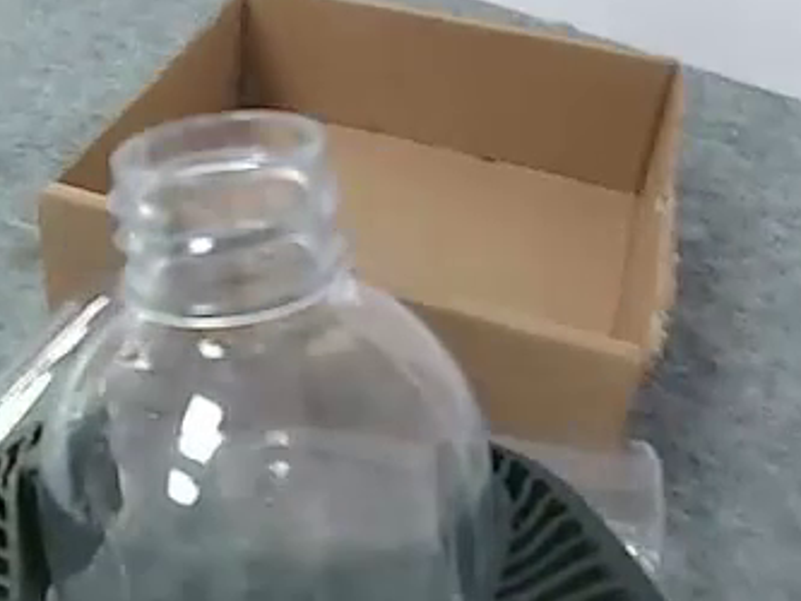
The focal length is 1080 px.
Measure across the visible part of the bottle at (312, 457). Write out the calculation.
Real span ≈ 4.7 cm
Opposite edges: (42, 457), (489, 457)
Span in pixels = 489 - 42 = 447 px
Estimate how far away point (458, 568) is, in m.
0.108
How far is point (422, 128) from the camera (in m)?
0.427
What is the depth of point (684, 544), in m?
0.260
